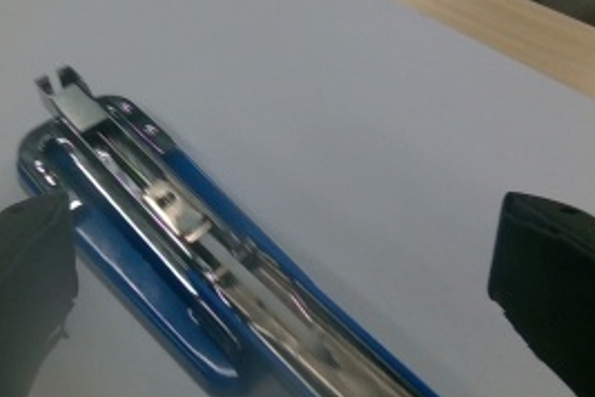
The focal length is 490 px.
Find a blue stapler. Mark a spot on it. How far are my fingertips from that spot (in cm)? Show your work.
Where the fingertips would meet: pixel (276, 210), depth ≈ 11.2 cm
Blue stapler: pixel (208, 279), depth ≈ 14.3 cm
Ahead = object depth − fingertip depth = 14.3 − 11.2 = 3.1 cm
Right of the fingertips ≈ -1.8 cm
Down from the fingertips ≈ 2.2 cm
Distance = √(ahead² + right² + down²) = √(3.1² + (-1.8)² + 2.2²) = 4.2 cm
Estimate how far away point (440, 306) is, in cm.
17.1
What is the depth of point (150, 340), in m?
0.162
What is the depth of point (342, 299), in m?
0.172
